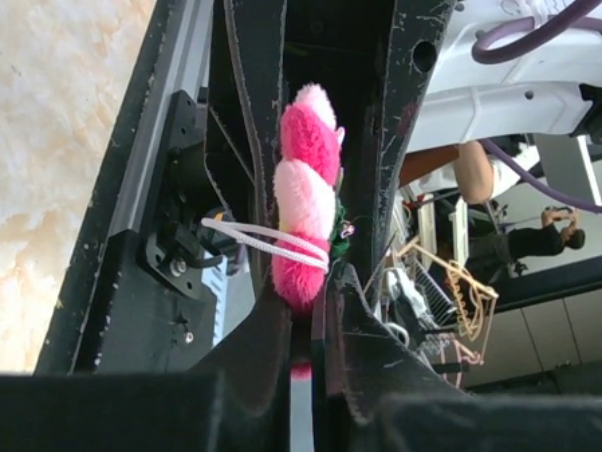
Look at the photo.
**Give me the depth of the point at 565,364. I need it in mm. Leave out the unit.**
4114

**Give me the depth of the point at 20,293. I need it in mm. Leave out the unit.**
322

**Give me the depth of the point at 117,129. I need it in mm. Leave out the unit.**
451

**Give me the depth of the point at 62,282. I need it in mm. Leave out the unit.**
352

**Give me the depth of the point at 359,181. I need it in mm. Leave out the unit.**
177

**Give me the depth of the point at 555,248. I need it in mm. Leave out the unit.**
4126

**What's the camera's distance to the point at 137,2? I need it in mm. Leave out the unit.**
531

